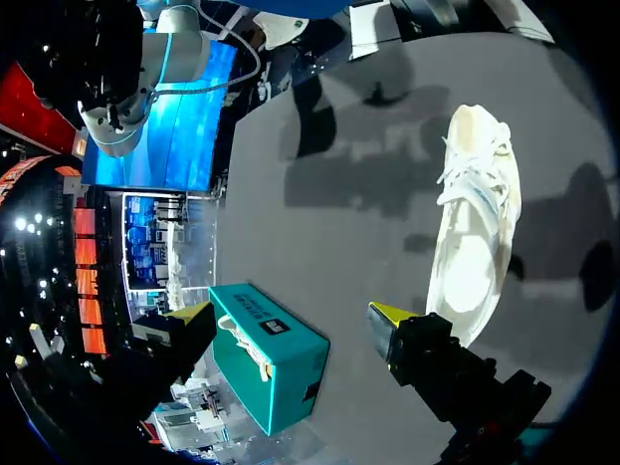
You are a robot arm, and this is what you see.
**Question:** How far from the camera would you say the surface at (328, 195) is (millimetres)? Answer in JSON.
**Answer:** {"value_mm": 409}

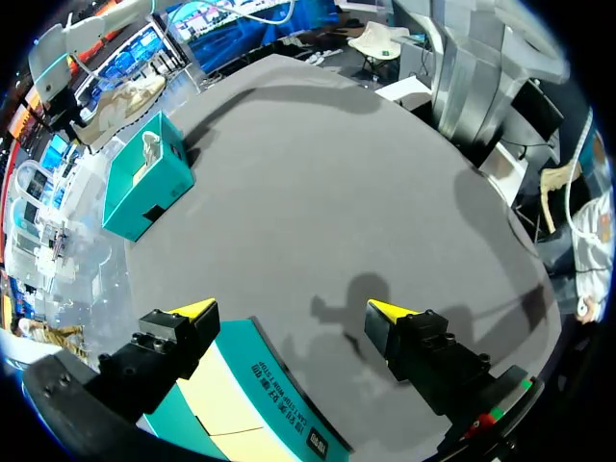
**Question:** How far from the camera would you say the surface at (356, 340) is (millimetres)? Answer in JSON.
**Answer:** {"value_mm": 303}

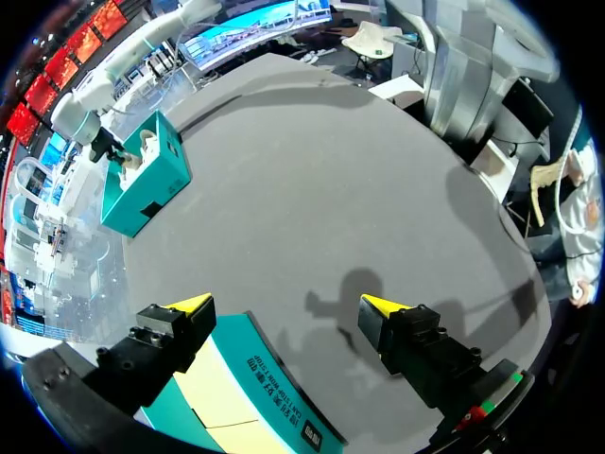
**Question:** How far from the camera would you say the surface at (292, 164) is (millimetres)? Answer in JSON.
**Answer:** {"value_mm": 449}

